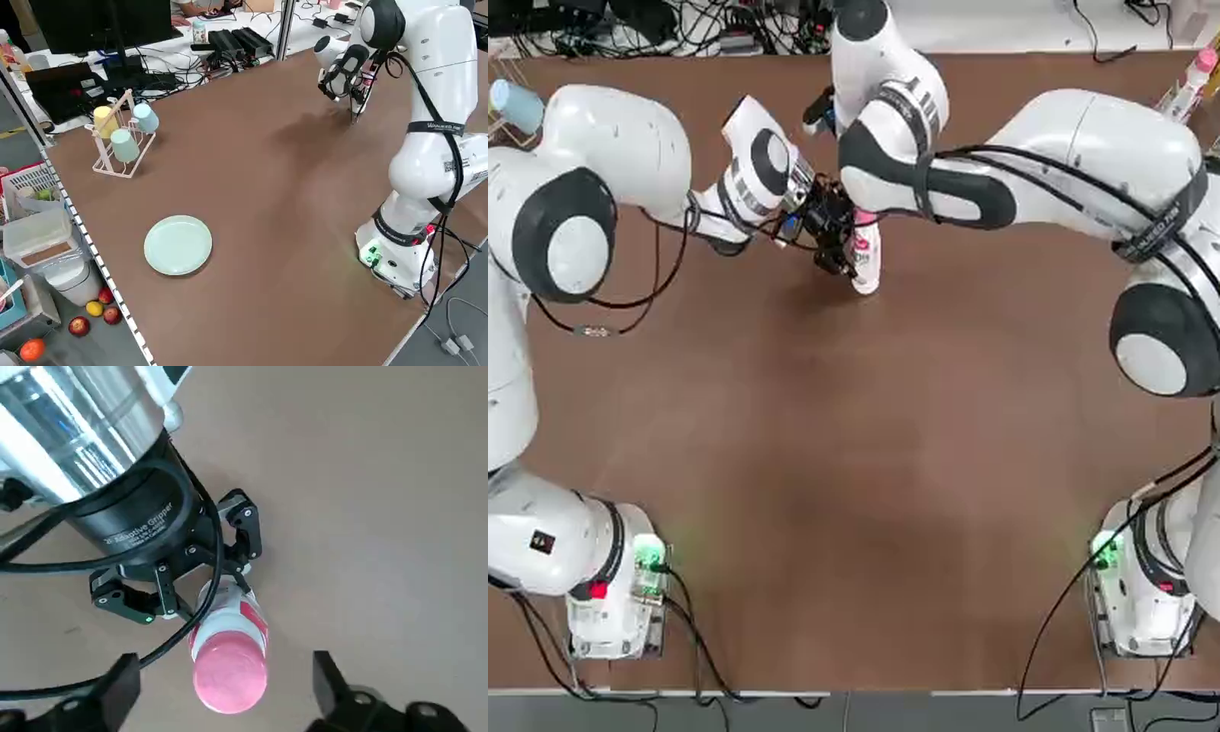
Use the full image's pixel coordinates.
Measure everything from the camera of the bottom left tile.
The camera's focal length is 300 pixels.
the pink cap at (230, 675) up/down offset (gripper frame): 1.1 cm down.
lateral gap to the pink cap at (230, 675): 0.1 cm right.
